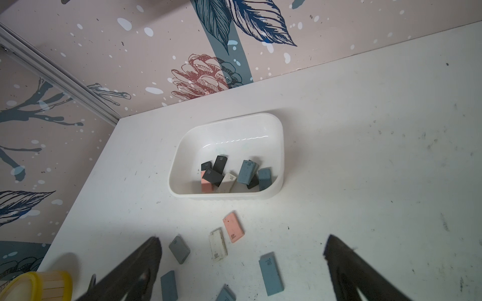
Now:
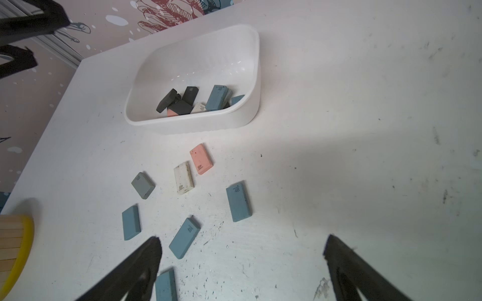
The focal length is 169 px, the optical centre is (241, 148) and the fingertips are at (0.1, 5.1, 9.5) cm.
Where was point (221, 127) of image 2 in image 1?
[250, 199]
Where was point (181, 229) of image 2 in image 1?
[218, 299]
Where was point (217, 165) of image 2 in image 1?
[248, 234]
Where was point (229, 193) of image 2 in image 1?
[262, 265]
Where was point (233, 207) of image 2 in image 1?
[266, 281]
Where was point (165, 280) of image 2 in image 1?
out of view
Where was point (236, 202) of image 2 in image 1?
[269, 275]
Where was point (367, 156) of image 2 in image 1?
[384, 237]
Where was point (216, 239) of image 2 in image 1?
out of view
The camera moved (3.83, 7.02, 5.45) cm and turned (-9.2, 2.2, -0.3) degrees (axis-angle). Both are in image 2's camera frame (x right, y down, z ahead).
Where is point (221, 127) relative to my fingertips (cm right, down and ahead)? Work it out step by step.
Match in image 1: (250, 199)
Lens distortion: small, but non-square pixels can throw off triangulation
Estimated depth ≈ 27.9 cm
Right of the camera ≈ -3.3 cm
Down from the camera ≈ -3.3 cm
Offset = (right, down, depth) - fingertips = (-3.3, -3.3, 27.9) - (0.1, 5.1, 9.5) = (-3.4, -8.4, 18.4) cm
Would closing now pinch that exact spot? no
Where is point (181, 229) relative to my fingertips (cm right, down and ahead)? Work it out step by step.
Match in image 1: (218, 299)
Lens distortion: small
Without the rotation = (218, 299) rotated by (9.2, -2.2, 0.3) degrees = (214, 257)
Shift in x = 214 - 181 = 33 px
Pixels from centre = 214 - 241 = -27 px
Depth = (focal length · move right - pixels from centre · move ahead) / shift = (169 · 3.83 - (-27) · 5.45) / 33 = (647.27 - (-147.15)) / 33 = 794.42 / 33 = 24.1 cm
Right of the camera ≈ -8.6 cm
Down from the camera ≈ 10.8 cm
Offset = (right, down, depth) - fingertips = (-8.6, 10.8, 24.1) - (0.1, 5.1, 9.5) = (-8.7, 5.7, 14.6) cm
Would closing now pinch that exact spot? no
